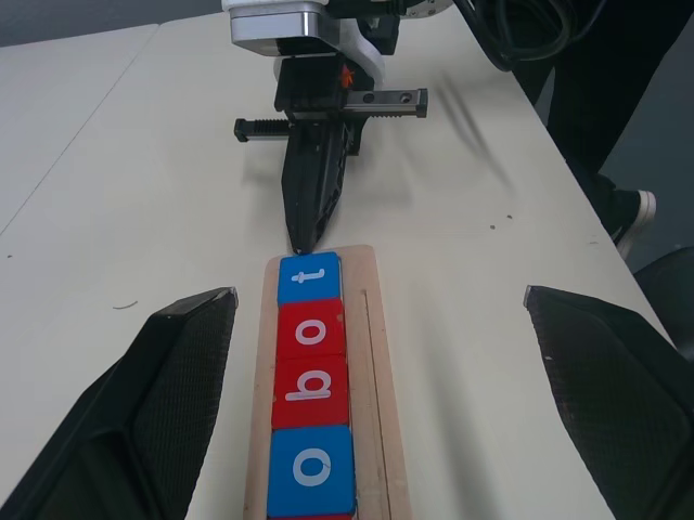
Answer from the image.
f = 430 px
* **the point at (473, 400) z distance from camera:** 0.179 meters
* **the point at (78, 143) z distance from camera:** 0.361 meters
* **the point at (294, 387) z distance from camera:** 0.165 meters
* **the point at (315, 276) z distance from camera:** 0.199 meters
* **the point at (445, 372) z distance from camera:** 0.189 meters
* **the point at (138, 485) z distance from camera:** 0.062 meters
